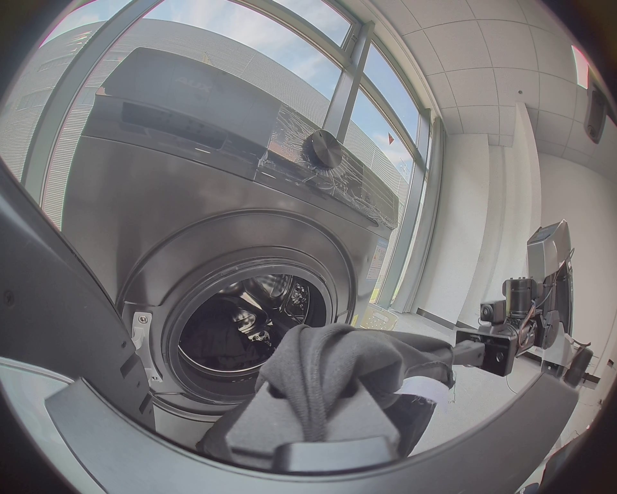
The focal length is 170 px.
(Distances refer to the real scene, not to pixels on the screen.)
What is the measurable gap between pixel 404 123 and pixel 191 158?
2.262 m

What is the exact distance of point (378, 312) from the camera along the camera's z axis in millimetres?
957

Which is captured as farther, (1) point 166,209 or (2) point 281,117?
(2) point 281,117

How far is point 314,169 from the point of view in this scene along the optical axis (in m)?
0.215

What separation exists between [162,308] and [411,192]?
2426 millimetres

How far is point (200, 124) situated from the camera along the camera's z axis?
0.124 meters

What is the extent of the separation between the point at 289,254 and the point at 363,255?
7.08 inches

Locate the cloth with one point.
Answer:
(335, 373)

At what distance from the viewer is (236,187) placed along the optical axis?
17.1cm

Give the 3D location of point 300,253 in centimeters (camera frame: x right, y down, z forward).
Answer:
(-1.1, 1.1, 25.8)

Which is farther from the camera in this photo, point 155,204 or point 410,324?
point 410,324

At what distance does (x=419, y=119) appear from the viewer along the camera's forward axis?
5.722 ft

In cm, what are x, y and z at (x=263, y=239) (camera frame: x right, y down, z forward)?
(-5.8, -0.9, 21.4)

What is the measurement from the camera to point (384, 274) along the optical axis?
1917mm

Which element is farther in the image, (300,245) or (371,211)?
(371,211)

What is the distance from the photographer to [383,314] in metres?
0.932

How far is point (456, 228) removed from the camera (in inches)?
67.54

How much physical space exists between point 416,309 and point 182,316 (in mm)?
2574
